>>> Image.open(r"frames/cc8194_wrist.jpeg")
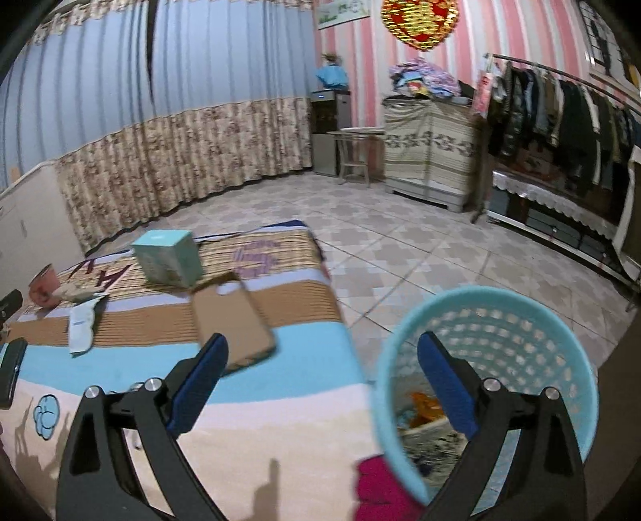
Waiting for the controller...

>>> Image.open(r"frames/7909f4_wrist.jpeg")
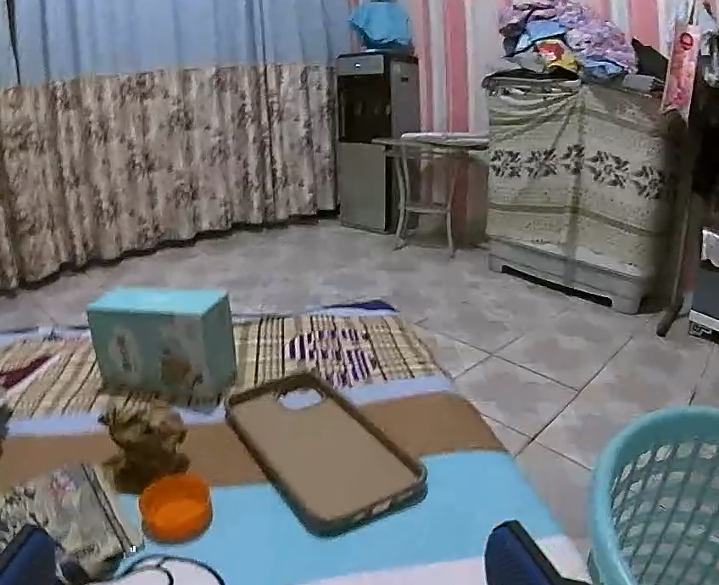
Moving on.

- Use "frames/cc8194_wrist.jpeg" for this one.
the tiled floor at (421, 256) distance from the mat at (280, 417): 121.5 cm
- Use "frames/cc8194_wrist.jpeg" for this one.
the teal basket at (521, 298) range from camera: 21.9 cm
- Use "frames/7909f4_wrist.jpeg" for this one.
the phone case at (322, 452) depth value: 30.8 cm
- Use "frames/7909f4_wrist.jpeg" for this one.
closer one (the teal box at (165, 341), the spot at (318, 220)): the teal box at (165, 341)
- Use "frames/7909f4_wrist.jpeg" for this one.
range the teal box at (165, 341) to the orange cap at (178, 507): 14.2 cm
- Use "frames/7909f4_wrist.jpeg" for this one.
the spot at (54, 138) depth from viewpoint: 204.6 cm
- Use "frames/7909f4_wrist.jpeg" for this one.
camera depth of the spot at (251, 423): 33.7 cm
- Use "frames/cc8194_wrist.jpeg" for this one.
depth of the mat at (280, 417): 16.4 cm
